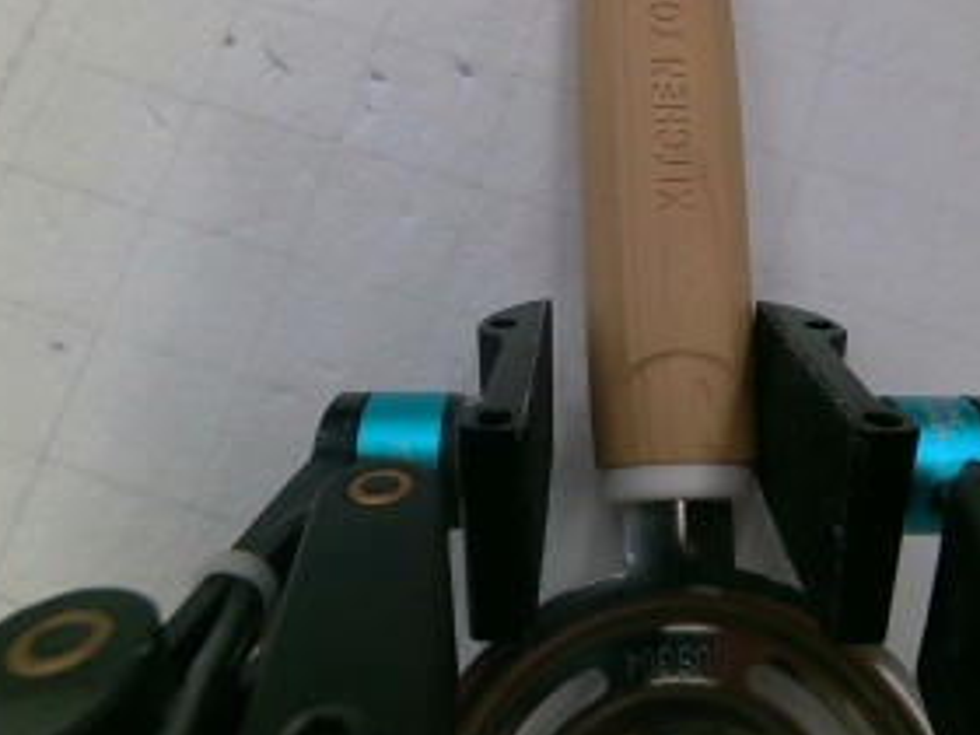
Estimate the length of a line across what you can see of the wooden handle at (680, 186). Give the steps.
Physical span ≈ 2.0 cm
Opposite edges: (586, 190), (743, 184)
Span in the image = √((743 - 586)² + (190 - 184)²) = 157 px
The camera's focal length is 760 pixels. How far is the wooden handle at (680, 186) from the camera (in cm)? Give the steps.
Depth = focal length · physical span / span in the image = 760 · 2.0 / 157 = 9.7 cm
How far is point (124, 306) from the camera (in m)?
0.12
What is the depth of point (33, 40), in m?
0.12
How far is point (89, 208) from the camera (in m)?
0.12
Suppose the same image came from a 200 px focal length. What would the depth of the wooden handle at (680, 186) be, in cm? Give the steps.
Depth = focal length · physical span / span in the image = 200 · 2.0 / 157 = 2.5 cm
